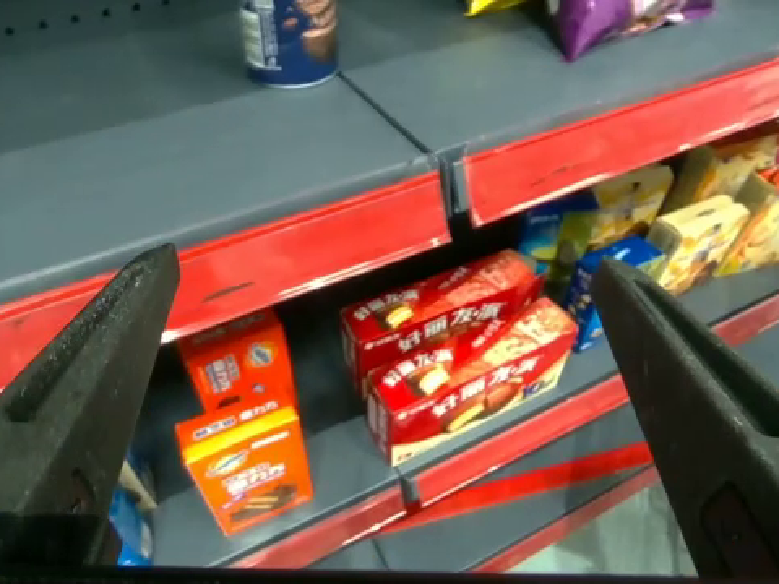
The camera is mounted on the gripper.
[INFO] approx. length of the red box near (474, 375): 25.0 centimetres
[INFO] the can near (286, 25) to the red box near (474, 375) dist: 37.7 centimetres
[INFO] the red shelf lip near (581, 153)-the red box near (474, 375) closer to camera: The red shelf lip
